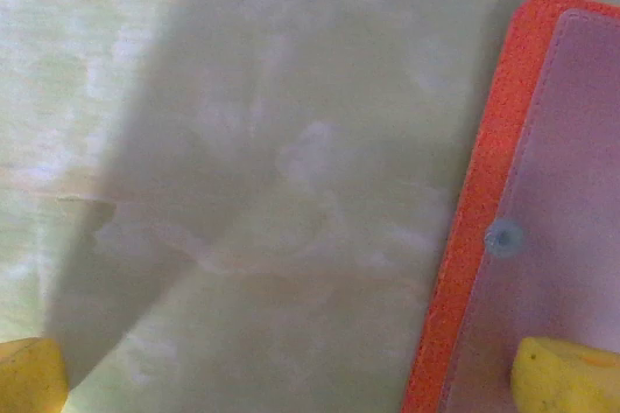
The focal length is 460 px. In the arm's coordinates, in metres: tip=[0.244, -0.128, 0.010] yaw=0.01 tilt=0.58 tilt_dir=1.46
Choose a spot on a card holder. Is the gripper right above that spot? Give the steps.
Card holder: pixel (490, 177)
Going straight down, the gripper lands at: (284, 331)
Error right in the picture: about 0.042 m
Error up in the picture: about 0.033 m
Picture right, in the arm's axes = (cos(yaw), sin(yaw)) = (cos(0.01), sin(0.01)) = (1.000, 0.010)
Picture up, in the arm's axes = (-sin(yaw), cos(yaw)) = (-0.010, 1.000)
Move = error right * picture right + error up * picture up = 0.042 * (1.000, 0.010) + 0.033 * (-0.010, 1.000) = (0.042, 0.033) m
Target = tip + move = (0.244, -0.128) + (0.042, 0.033) = (0.286, -0.095) m
Distance to move = sqrt(0.042^2 + 0.033^2) = 0.053 m
Lined up (within 0.02 m)? 0.053 >= 0.02, so no
